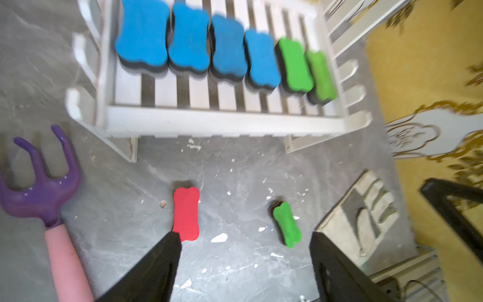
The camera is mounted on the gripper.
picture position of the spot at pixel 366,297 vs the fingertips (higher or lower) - lower
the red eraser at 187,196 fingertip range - 17.9 centimetres
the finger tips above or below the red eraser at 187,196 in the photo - below
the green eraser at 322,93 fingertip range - 20.0 centimetres
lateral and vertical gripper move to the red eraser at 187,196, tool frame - 8.3 centimetres to the left, 8.9 centimetres down
